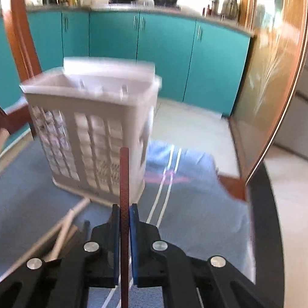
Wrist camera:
<question>Checking: how far is the dark red chopstick seen at (x=124, y=178) from the blue cloth seen at (x=189, y=203) (cm)? Answer in JSON.</question>
<answer>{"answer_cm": 15.1}</answer>
<question>How far back from the lens is the point at (x=87, y=254) (cm)? Answer in JSON.</question>
<answer>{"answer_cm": 6.7}</answer>
<question>What's the 3D distance the point at (x=240, y=268) to the point at (x=114, y=17) (cm)? Answer in JSON.</question>
<answer>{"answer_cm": 158.6}</answer>
<question>Which of the blue cloth seen at (x=189, y=203) or the dark red chopstick seen at (x=124, y=178) is the shorter distance from the camera? Answer in JSON.</question>
<answer>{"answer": "dark red chopstick"}</answer>
